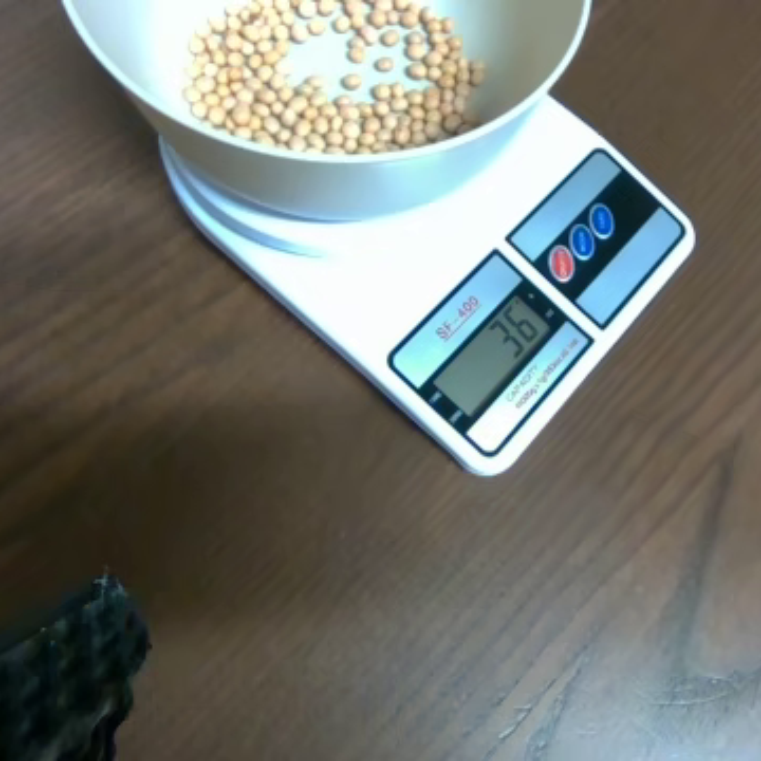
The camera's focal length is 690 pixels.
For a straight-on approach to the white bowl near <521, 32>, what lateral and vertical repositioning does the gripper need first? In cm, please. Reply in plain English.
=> Needs 2.0 cm right and 7.6 cm up to point at the white bowl near <521, 32>.
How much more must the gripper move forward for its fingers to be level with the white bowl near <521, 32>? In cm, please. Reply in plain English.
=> 21.8 cm in the pointing direction.
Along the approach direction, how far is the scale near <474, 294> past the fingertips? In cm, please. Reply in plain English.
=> I'd say 19.0 cm.
